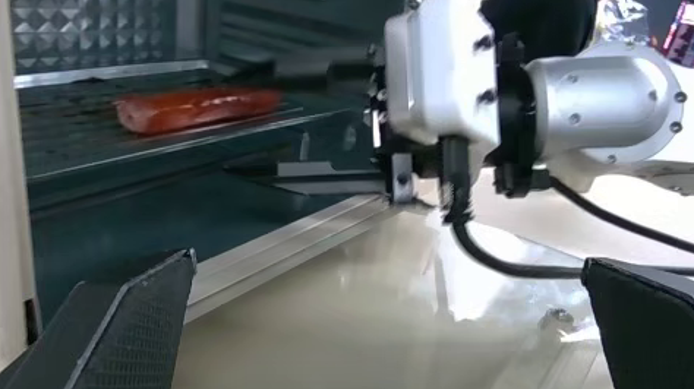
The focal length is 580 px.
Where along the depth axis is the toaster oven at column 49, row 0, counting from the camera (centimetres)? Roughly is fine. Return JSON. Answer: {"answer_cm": 37}
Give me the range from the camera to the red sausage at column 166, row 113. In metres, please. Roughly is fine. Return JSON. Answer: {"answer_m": 0.32}
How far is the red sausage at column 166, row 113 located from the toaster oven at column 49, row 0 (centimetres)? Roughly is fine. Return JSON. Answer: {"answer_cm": 14}
